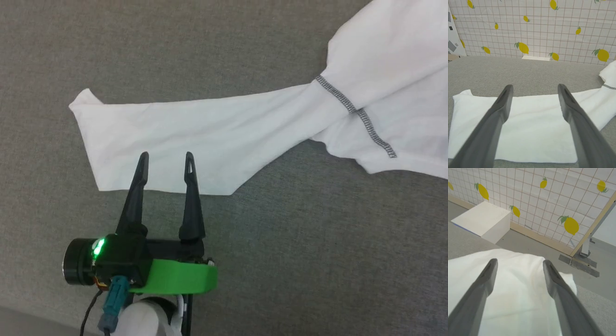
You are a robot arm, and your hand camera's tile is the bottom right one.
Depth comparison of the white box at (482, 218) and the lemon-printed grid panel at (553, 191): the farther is the white box.
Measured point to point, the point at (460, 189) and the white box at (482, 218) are 38 cm apart.
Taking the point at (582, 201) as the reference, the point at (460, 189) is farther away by 24 cm.
